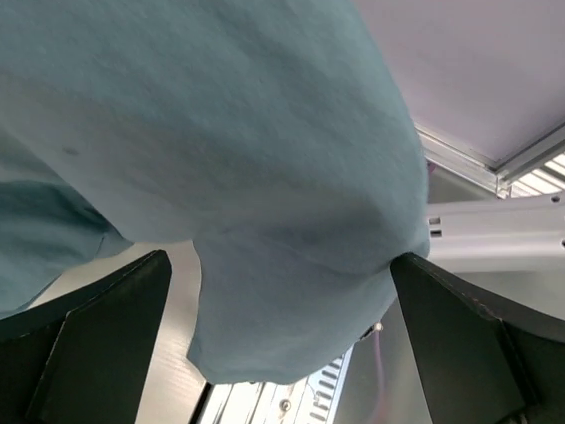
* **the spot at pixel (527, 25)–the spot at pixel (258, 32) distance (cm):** 46.6
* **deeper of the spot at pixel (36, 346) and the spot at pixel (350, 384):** spot at pixel (350, 384)
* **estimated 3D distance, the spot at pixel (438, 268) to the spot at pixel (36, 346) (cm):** 11.0
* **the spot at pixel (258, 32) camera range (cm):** 9.4
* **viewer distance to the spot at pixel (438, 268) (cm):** 12.5
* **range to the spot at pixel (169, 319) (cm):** 40.2
